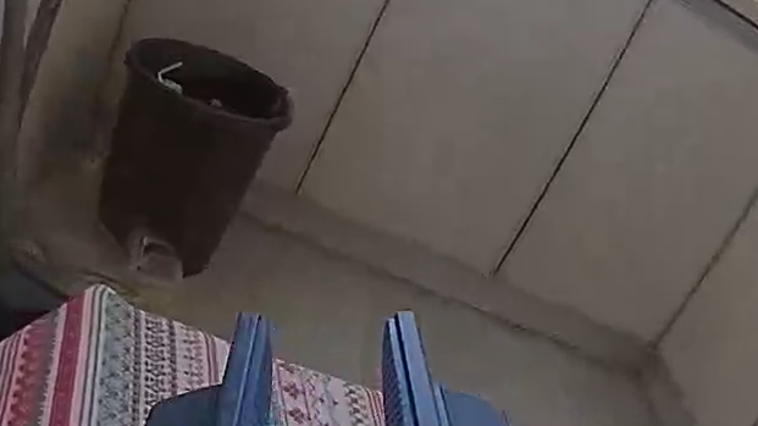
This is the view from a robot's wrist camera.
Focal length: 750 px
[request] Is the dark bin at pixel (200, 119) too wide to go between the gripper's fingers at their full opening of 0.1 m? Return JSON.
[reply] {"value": true}
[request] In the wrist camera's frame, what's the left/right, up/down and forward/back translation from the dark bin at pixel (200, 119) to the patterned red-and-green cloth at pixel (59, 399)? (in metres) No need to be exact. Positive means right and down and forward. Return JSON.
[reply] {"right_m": -0.02, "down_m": 0.22, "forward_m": -0.51}
